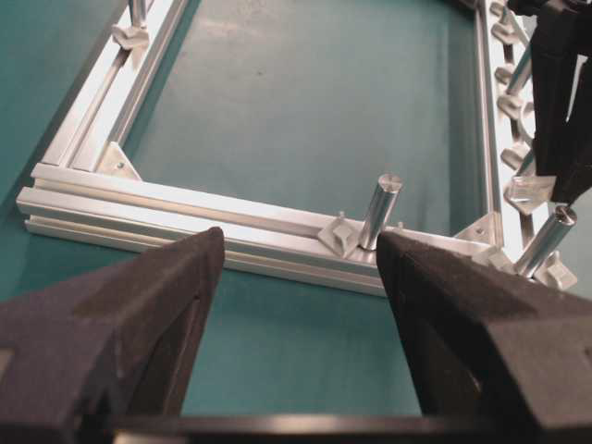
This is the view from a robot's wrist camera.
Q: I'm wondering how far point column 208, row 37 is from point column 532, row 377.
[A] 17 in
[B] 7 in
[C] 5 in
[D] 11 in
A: A
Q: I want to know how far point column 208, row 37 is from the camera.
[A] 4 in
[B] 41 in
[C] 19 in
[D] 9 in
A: C
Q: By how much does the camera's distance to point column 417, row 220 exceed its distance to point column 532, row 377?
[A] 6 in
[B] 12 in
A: B
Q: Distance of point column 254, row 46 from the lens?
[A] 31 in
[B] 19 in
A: B
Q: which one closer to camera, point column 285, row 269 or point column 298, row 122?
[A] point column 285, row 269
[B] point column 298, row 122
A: A
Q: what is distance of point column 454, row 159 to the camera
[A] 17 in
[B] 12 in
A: A
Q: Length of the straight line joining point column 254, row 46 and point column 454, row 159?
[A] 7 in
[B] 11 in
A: A
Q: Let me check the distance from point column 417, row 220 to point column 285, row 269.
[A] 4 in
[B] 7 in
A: A
